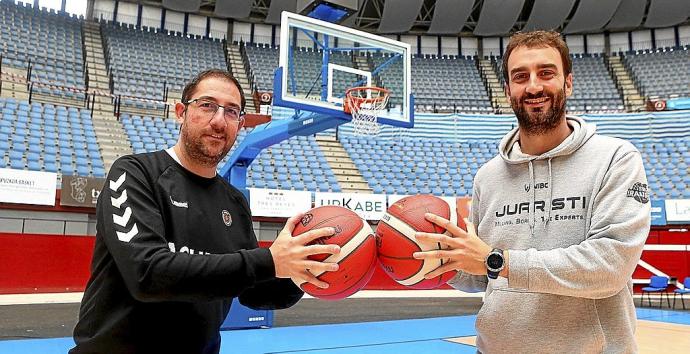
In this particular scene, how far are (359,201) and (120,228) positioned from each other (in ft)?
38.4

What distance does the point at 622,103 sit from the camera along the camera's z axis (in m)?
21.0

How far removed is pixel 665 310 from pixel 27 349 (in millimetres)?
10601

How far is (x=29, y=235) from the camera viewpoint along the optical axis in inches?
394

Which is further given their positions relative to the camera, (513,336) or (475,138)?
(475,138)

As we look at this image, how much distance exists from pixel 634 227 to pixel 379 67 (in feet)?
27.3

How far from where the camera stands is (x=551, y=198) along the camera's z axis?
1.76 meters

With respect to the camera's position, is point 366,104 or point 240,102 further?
point 366,104

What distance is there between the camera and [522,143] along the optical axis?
1940mm

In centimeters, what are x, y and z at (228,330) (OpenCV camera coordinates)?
(-143, 188, 628)

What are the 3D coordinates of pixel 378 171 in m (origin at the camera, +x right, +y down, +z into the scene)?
(1.07, -0.18, 16.44)

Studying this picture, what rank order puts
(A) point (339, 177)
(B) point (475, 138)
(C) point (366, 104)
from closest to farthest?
(C) point (366, 104) → (A) point (339, 177) → (B) point (475, 138)

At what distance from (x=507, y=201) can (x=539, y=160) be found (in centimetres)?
19

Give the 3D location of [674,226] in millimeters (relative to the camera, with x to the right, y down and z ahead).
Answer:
(8815, 1324, 13719)

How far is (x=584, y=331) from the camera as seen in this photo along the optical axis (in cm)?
163

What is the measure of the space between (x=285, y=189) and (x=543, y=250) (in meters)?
12.1

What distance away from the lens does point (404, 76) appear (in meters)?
8.47

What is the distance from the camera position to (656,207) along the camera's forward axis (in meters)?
13.8

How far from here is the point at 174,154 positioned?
202 centimetres

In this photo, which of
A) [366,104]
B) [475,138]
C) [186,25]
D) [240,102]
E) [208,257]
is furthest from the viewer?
[186,25]

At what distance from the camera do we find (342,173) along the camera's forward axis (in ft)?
52.7

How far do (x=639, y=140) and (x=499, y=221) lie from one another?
19557mm

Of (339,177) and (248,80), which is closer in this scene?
(339,177)
